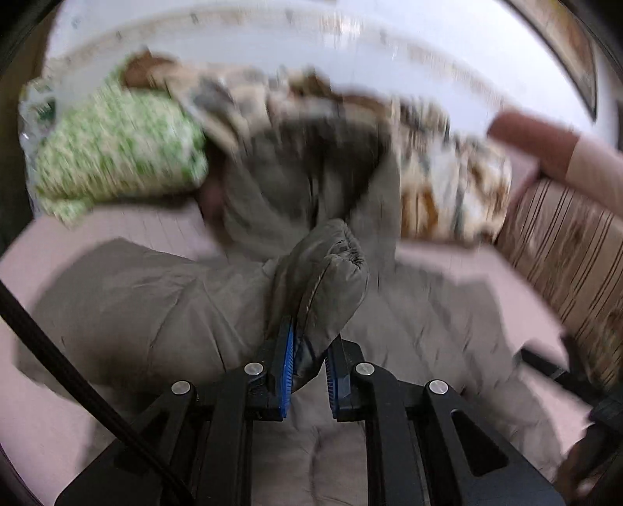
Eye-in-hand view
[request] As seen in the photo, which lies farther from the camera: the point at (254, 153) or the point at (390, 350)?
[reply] point at (254, 153)
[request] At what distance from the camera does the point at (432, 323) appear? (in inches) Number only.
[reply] 10.2
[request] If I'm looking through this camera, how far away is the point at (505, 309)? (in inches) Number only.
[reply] 14.6
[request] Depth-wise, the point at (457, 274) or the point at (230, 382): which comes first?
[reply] point at (230, 382)
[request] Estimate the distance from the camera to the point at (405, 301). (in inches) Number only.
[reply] 11.2
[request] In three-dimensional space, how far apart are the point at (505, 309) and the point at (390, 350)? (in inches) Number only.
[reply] 14.1
